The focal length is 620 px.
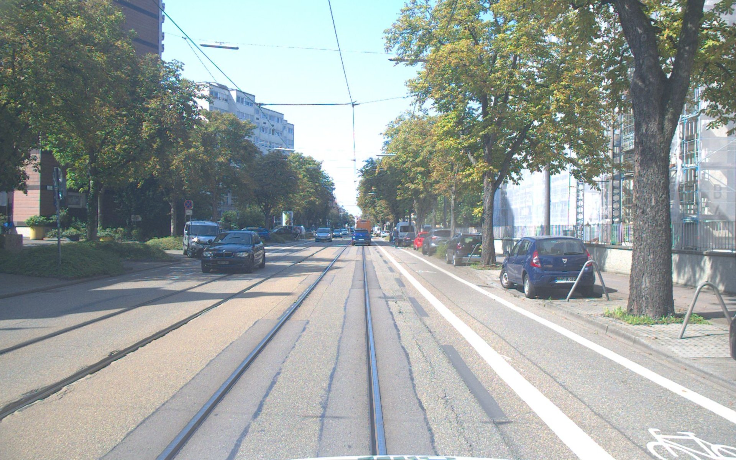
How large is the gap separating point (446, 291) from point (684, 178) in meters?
17.9

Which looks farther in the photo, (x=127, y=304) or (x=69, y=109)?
(x=69, y=109)

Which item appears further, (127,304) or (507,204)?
(507,204)

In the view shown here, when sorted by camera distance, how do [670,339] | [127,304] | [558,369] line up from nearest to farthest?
[558,369], [670,339], [127,304]

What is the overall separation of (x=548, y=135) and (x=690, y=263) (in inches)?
264

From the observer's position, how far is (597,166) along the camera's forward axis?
22.7 m

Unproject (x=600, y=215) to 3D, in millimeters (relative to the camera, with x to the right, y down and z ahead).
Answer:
(12799, -599, 34926)

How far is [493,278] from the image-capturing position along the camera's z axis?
21.3 meters

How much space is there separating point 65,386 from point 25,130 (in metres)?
16.9

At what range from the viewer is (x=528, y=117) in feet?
78.8

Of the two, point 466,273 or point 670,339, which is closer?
point 670,339

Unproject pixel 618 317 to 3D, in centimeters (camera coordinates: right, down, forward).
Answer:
(439, 157, 1115)

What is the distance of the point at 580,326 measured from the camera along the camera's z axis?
11230 millimetres

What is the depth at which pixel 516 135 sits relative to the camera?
2625 cm

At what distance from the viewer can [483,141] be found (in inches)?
973

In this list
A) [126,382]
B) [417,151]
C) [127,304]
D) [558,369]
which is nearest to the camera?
[126,382]

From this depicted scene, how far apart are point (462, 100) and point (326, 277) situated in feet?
25.7

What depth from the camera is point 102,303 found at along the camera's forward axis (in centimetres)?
1251

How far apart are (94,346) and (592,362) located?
6353 millimetres

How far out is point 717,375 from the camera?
24.1ft

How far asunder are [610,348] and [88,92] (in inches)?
777

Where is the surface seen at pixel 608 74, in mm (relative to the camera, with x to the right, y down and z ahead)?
(4987, -3067, 13176)

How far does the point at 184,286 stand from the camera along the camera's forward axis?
1701 cm
